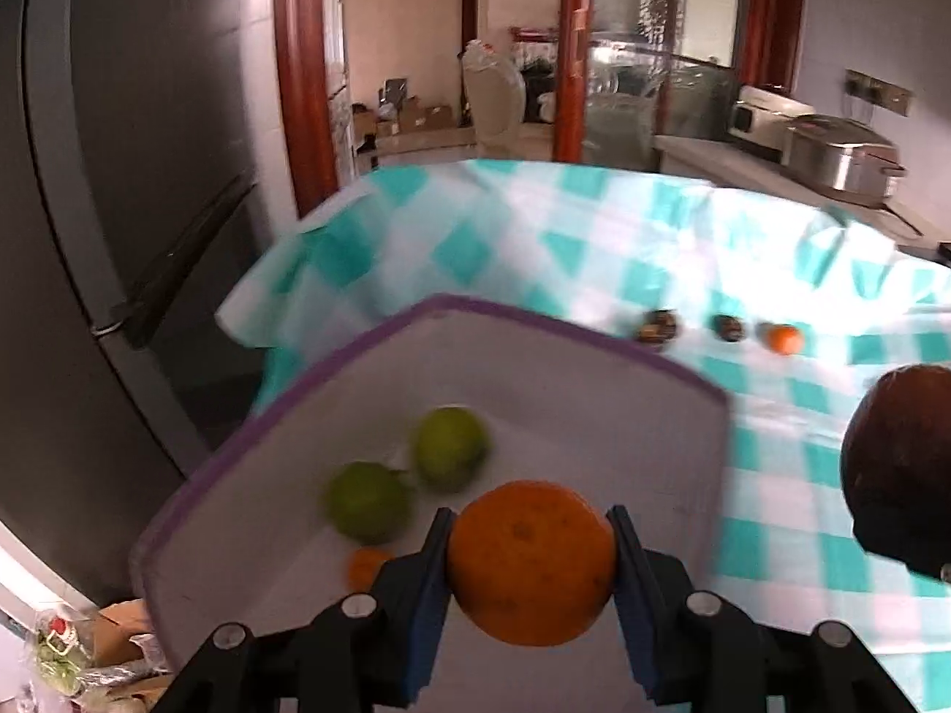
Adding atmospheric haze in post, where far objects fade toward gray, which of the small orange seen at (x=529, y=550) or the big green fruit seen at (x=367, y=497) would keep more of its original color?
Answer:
the small orange
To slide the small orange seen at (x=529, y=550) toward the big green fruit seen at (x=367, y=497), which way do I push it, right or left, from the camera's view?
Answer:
left
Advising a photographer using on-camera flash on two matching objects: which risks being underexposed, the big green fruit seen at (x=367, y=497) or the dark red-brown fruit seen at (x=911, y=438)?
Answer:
the big green fruit
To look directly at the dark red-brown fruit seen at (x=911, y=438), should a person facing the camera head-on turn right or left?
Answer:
left
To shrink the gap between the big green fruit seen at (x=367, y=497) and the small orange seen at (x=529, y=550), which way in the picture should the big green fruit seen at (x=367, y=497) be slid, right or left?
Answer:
right
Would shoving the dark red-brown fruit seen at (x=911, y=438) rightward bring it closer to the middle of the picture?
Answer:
no
